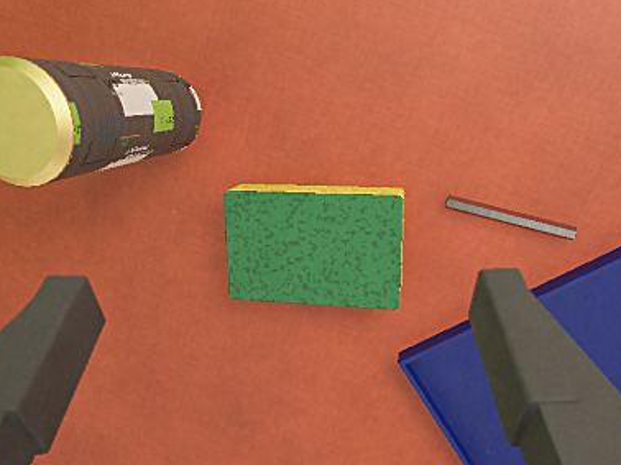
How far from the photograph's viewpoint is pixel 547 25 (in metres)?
0.271

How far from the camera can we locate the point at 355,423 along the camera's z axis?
36.6 cm

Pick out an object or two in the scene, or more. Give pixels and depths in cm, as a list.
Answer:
- sponge [316,245]: 30.3 cm
- can [73,117]: 20.4 cm

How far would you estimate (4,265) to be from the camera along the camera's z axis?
0.394 meters

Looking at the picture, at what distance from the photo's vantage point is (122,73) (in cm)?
25.5

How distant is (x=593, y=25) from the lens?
26.6 cm

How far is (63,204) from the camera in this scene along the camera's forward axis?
0.368 metres

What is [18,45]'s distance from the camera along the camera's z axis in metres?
0.341
